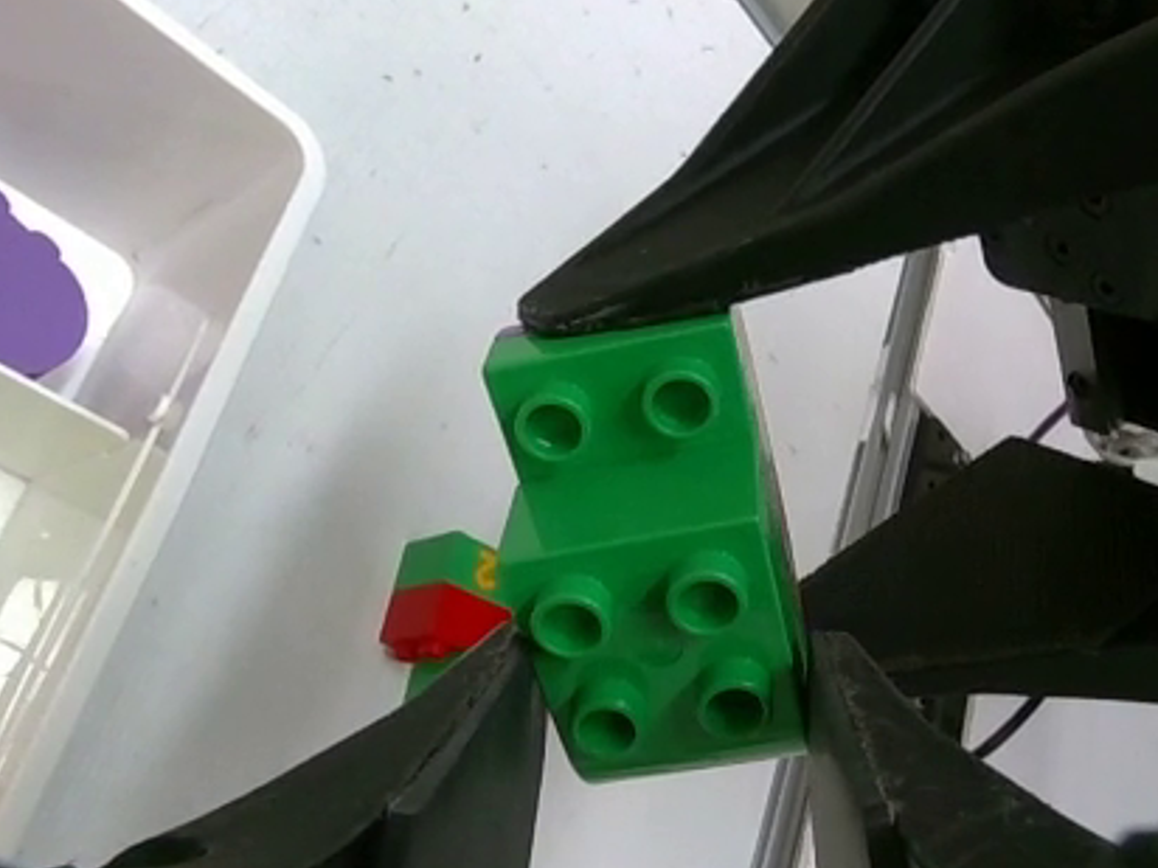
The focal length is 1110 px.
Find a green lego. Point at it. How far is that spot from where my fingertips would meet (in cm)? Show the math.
Where the fingertips would meet: at (675, 651), depth ~ 14.9 cm
Green lego: at (645, 571), depth ~ 13.3 cm
Forward = object depth - fingertip depth = 13.3 - 14.9 = -1.6 cm
Right of the fingertips ~ -0.3 cm
Down from the fingertips ~ -1.1 cm
Distance = sqrt(forward**2 + right**2 + down**2) = sqrt((-1.6)**2 + (-0.3)**2 + (-1.1)**2) = 2.0 cm
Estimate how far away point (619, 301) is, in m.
0.135
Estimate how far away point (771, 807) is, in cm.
53.9
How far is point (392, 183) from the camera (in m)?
0.425
